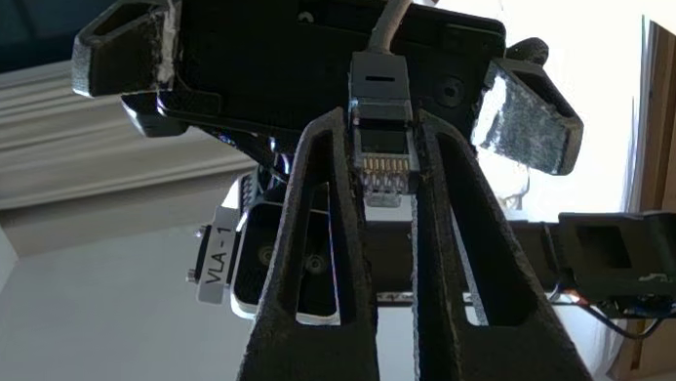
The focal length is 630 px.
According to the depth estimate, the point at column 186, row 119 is 22cm from the camera.
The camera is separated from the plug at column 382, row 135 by 13cm.
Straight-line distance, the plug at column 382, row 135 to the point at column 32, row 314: 345cm.
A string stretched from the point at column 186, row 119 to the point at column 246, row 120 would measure 2cm.
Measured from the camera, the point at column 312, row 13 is 21cm away.
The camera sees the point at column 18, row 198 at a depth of 358cm.
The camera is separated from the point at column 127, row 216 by 353cm.
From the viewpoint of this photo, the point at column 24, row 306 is 322cm away.
